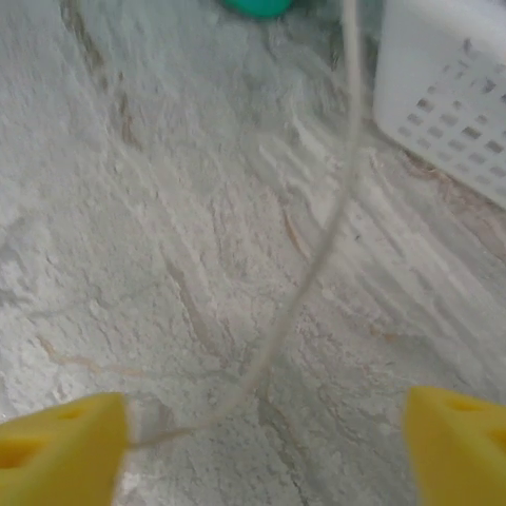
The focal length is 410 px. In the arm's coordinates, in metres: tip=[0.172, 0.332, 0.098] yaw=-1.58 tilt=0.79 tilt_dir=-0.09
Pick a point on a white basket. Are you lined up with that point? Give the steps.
White basket: at (485, 92)
Spot straight below the gripper: (247, 406)
Offset right in the image ≈ 0.075 m
Offset up in the image ≈ 0.097 m
Image right, in the arm's axes = (cos(yaw), sin(yaw)) = (cos(-1.58), sin(-1.58)) = (-0.009, -1.000)
Image up, in the arm's axes = (-sin(yaw), cos(yaw)) = (1.000, -0.009)
Move = offset right × image right + offset up × image up = 0.075 × (-0.009, -1.000) + 0.097 × (1.000, -0.009) = (0.096, -0.076) m
Goal = tip + move = (0.172, 0.332) + (0.096, -0.076) = (0.268, 0.256) m
Length of the move = √(0.096² + (-0.076)²) = 0.122 m
Lined up (within 0.02 m)? 0.122 ≥ 0.02, so no
